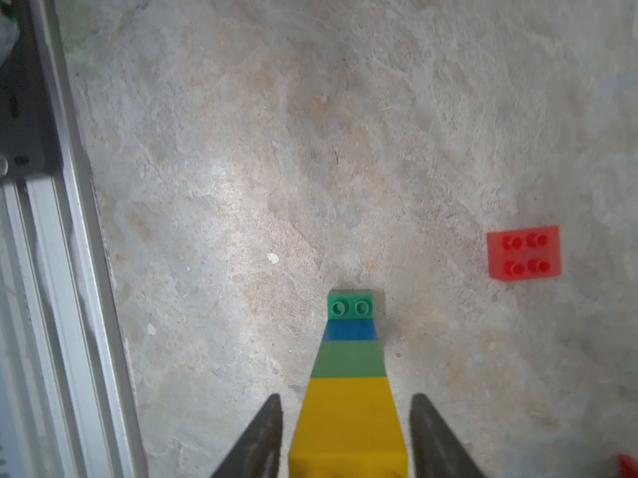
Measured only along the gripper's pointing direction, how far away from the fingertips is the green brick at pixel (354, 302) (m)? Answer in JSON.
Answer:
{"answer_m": 0.090}
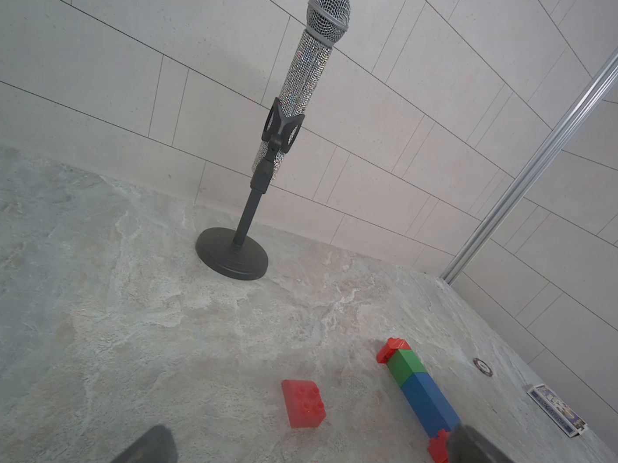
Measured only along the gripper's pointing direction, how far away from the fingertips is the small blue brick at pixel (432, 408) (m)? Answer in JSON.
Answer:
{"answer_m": 0.185}
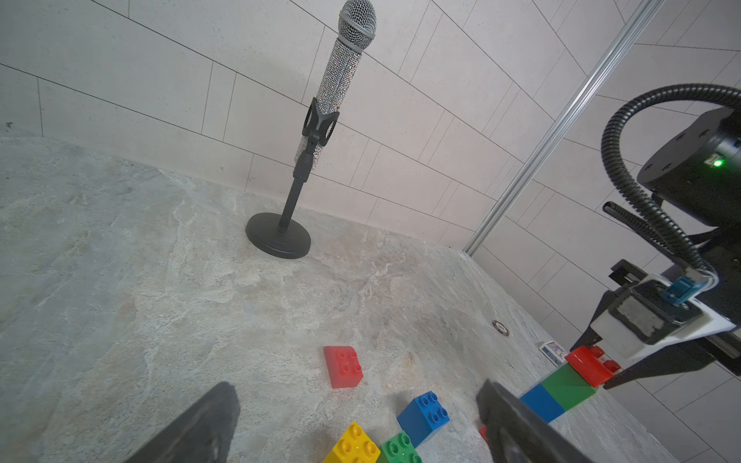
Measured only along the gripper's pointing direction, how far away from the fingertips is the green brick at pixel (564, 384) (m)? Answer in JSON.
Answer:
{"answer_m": 0.140}
